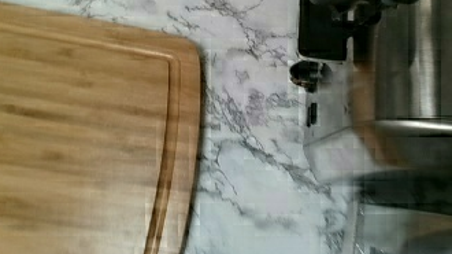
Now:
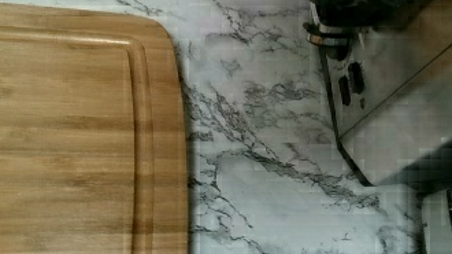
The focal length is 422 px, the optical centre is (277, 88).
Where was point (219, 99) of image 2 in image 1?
[229, 100]
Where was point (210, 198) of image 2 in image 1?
[212, 170]
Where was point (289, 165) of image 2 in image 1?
[271, 155]
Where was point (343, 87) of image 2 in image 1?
[309, 115]
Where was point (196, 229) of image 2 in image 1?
[200, 189]
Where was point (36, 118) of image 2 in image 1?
[106, 104]
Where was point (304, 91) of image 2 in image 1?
[293, 101]
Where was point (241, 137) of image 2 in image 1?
[240, 131]
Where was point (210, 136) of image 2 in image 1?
[218, 127]
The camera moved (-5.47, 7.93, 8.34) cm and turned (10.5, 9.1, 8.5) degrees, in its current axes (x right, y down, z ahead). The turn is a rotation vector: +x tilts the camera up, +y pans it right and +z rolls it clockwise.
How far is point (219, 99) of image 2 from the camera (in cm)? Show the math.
In image 1: (229, 100)
Lens distortion: small
Without the rotation = (229, 100) rotated by (-10.5, -9.1, -8.5) degrees = (166, 193)
Parallax in y = 193 - 99 = 94 px
Pixels from centre = 193 - 88 = 105 px
Depth = (focal length * move down - pixels from centre * move ahead) / parallax = (422 * 7.93 - 105 * 8.34) / 94 = (3346.46 - 875.7) / 94 = 2470.76 / 94 = 26.3 cm
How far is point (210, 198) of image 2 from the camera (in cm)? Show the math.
In image 1: (212, 170)
Lens distortion: small
Without the rotation = (212, 170) rotated by (-10.5, -9.1, -8.5) degrees = (156, 274)
Parallax in y = 274 - 198 = 76 px
Pixels from centre = 274 - 88 = 186 px
Depth = (focal length * move down - pixels from centre * move ahead) / parallax = (422 * 7.93 - 186 * 8.34) / 76 = (3346.46 - 1551.24) / 76 = 1795.22 / 76 = 23.6 cm
